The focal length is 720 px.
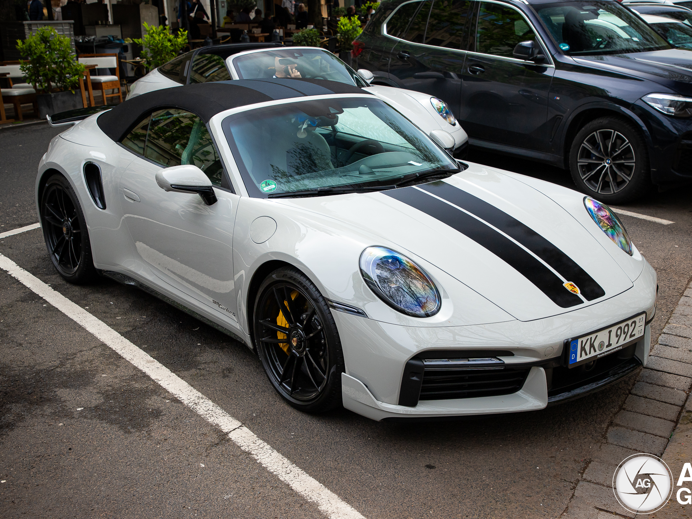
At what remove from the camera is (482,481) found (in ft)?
9.18

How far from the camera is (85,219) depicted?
4.48 metres

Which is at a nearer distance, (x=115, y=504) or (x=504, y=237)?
(x=115, y=504)

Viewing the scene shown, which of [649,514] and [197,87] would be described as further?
[197,87]

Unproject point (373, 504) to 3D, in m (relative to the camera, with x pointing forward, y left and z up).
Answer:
(2.67, -0.10, -0.92)

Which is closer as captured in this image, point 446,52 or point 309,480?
point 309,480

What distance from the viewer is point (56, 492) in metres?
2.75

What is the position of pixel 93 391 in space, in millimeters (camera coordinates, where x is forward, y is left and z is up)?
(3505, 1235, -647)

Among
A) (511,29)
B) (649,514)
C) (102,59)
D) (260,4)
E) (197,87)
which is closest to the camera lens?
(649,514)

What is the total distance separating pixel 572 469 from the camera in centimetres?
287

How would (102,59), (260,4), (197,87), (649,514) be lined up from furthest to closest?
(260,4) > (102,59) > (197,87) > (649,514)

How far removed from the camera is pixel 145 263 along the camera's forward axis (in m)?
4.11

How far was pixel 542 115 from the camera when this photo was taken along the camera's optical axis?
670 cm

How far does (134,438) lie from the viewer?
310cm

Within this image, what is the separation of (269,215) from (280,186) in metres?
0.24

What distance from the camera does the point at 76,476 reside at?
9.32 ft

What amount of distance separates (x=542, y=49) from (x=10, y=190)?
17.9 feet

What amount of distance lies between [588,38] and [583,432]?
484cm

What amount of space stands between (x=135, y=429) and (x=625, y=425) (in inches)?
85.2

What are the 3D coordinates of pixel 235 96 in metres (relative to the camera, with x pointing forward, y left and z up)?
(3.91, 0.60, 0.89)

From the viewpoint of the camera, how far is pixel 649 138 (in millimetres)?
5959

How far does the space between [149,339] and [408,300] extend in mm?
1862

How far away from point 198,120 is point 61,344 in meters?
1.46
